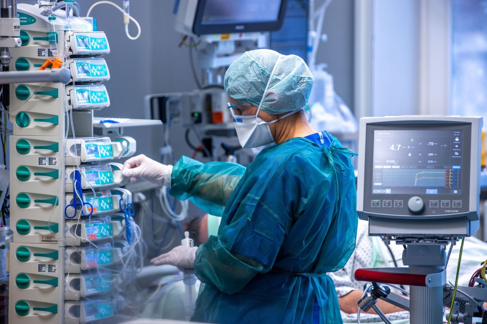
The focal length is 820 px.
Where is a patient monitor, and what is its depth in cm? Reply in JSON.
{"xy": [419, 176], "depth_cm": 224.0}
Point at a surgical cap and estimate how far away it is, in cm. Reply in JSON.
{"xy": [280, 84], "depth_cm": 246.4}
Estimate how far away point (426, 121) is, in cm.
223.4
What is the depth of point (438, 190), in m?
2.22
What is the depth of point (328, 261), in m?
2.50
